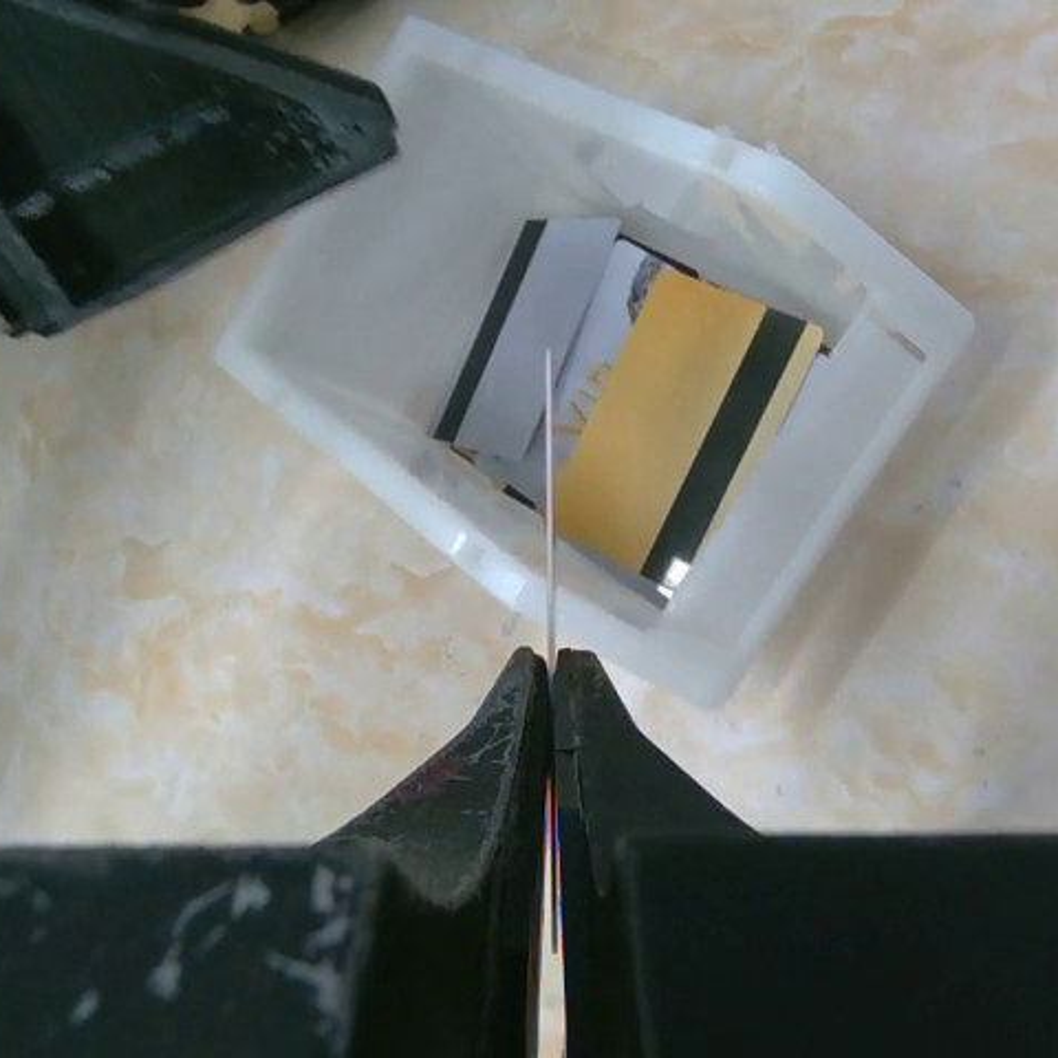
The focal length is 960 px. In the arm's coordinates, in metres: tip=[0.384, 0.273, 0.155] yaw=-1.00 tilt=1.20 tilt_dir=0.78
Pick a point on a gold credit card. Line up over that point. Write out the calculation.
Gold credit card: at (710, 369)
Where the gripper would land: (794, 730)
Offset right in the image ≈ -0.011 m
Offset up in the image ≈ 0.102 m
Image right, in the arm's axes = (cos(yaw), sin(yaw)) = (cos(-1.00), sin(-1.00)) = (0.540, -0.841)
Image up, in the arm's axes = (-sin(yaw), cos(yaw)) = (0.841, 0.540)
Move = offset right * image right + offset up * image up = -0.011 * (0.540, -0.841) + 0.102 * (0.841, 0.540) = (0.080, 0.064) m
New position = tip + move = (0.384, 0.273) + (0.080, 0.064) = (0.464, 0.337) m
Length of the move = sqrt(0.080^2 + 0.064^2) = 0.102 m
Lined up before the move (within 0.02 m)? 0.102 >= 0.02, so no
